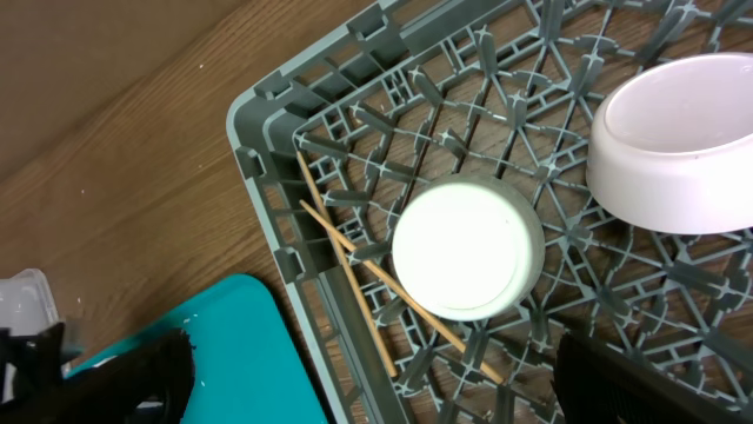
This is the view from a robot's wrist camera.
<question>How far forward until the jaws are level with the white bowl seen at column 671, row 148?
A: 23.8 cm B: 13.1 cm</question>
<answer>B</answer>
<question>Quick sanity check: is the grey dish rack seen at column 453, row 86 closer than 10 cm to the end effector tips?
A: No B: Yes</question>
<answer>A</answer>
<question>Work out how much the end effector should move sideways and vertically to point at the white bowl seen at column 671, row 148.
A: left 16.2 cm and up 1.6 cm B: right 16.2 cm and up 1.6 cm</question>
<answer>B</answer>
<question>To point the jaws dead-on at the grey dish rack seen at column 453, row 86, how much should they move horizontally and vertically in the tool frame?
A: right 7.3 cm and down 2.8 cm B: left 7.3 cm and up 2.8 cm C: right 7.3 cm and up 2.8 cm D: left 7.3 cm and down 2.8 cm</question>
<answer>C</answer>
